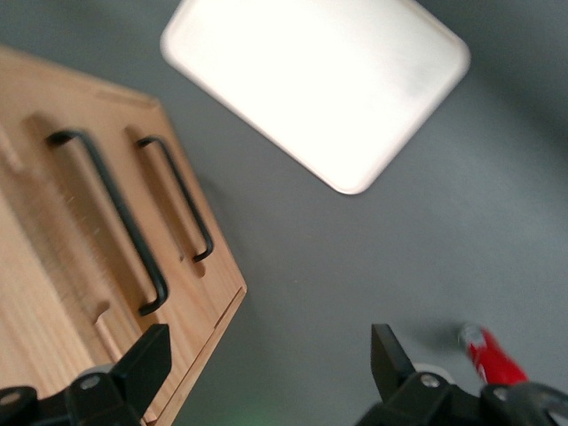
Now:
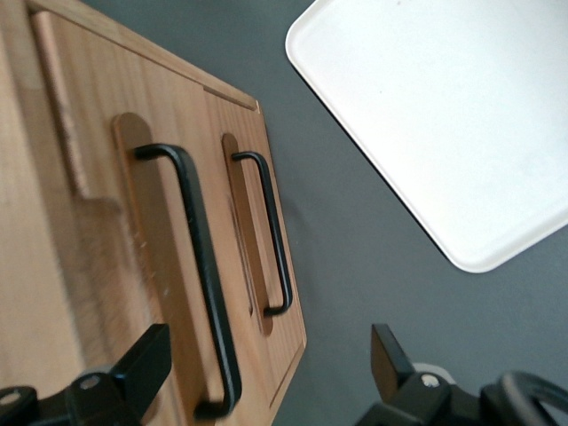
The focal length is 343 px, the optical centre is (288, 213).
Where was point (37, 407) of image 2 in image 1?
on the gripper
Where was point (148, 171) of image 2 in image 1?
[64, 151]
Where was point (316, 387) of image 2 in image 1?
[264, 323]
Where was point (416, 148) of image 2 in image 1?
[289, 109]
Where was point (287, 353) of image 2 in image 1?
[226, 293]
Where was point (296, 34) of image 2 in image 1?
[173, 37]
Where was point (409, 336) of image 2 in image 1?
[323, 258]
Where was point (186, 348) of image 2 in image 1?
[123, 269]
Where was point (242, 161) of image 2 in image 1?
[149, 146]
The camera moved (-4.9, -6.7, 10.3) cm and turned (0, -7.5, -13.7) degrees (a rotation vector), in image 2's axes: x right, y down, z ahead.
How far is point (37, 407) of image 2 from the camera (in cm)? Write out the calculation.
Match in image 1: it moves with the camera, so can't triangulate
Depth by eye ~ 9.7 cm
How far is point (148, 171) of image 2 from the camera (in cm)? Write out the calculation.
Match in image 1: (64, 151)
Lens distortion: small
Corrected for the turn = (64, 151) rotated by (0, 7.5, 13.7) degrees = (142, 113)
Shift in y = 113 - 171 = -58 px
Pixels from centre = 113 - 213 = -100 px
Depth = (focal length * move down - pixels from centre * move ahead) / shift = (343 * (-6.7) - (-100) * 10.3) / (-58) = (-2298.1 - (-1030)) / (-58) = -1268.1 / (-58) = 21.9 cm
